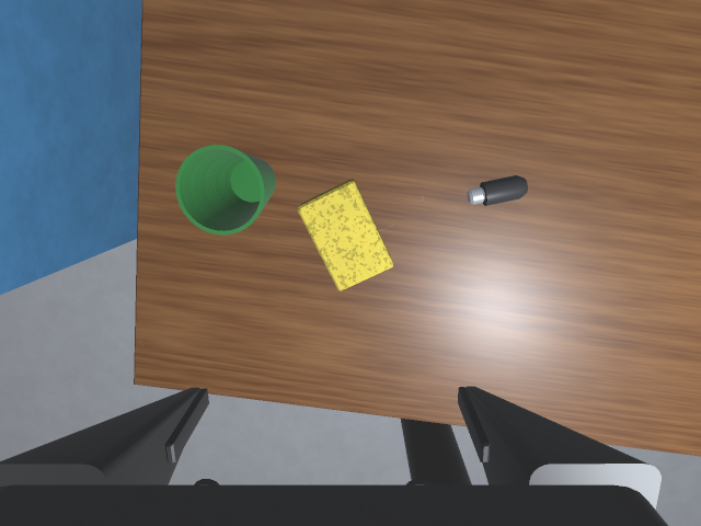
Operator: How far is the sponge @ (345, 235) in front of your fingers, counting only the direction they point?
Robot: around 11.3 inches
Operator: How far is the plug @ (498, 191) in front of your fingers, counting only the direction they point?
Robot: around 11.9 inches
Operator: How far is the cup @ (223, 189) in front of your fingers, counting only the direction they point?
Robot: around 11.8 inches
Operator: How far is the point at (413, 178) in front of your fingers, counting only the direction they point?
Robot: around 12.8 inches
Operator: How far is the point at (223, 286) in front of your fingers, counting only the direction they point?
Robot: around 12.6 inches
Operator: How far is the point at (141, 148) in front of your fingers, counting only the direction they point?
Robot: around 12.7 inches
